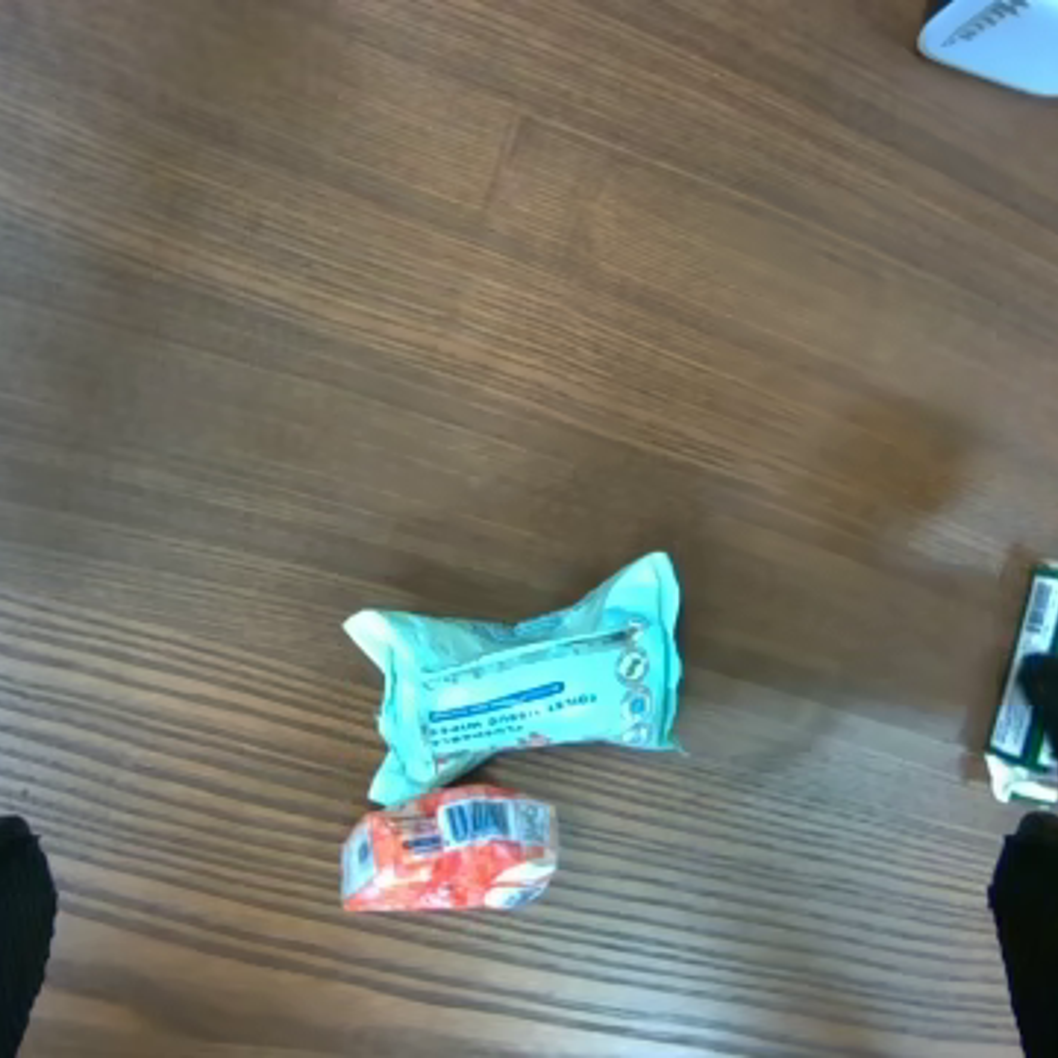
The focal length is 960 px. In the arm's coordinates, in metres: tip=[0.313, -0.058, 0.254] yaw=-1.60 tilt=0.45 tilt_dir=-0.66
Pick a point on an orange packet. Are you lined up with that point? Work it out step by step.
Orange packet: pixel (456, 850)
Where the gripper would land: (328, 553)
Gap right in the image ≈ 0.038 m
Gap up in the image ≈ -0.100 m
Image right, in the arm's axes = (cos(yaw), sin(yaw)) = (cos(-1.60), sin(-1.60)) = (-0.029, -1.000)
Image up, in the arm's axes = (-sin(yaw), cos(yaw)) = (1.000, -0.029)
Move = gap right × image right + gap up × image up = 0.038 × (-0.029, -1.000) + (-0.100) × (1.000, -0.029) = (-0.101, -0.035) m
Target = tip + move = (0.313, -0.058) + (-0.101, -0.035) = (0.212, -0.093) m
Length of the move = √((-0.101)² + (-0.035)²) = 0.107 m
Lined up (within 0.02 m)? 0.107 ≥ 0.02, so no
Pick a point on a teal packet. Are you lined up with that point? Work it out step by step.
Teal packet: pixel (562, 677)
Where the gripper would land: (328, 553)
Gap right in the image ≈ 0.076 m
Gap up in the image ≈ -0.041 m
Image right, in the arm's axes = (cos(yaw), sin(yaw)) = (cos(-1.60), sin(-1.60)) = (-0.029, -1.000)
Image up, in the arm's axes = (-sin(yaw), cos(yaw)) = (1.000, -0.029)
Move = gap right × image right + gap up × image up = 0.076 × (-0.029, -1.000) + (-0.041) × (1.000, -0.029) = (-0.043, -0.075) m
Target = tip + move = (0.313, -0.058) + (-0.043, -0.075) = (0.270, -0.133) m
Length of the move = √((-0.043)² + (-0.075)²) = 0.086 m
Lined up (within 0.02 m)? 0.086 ≥ 0.02, so no
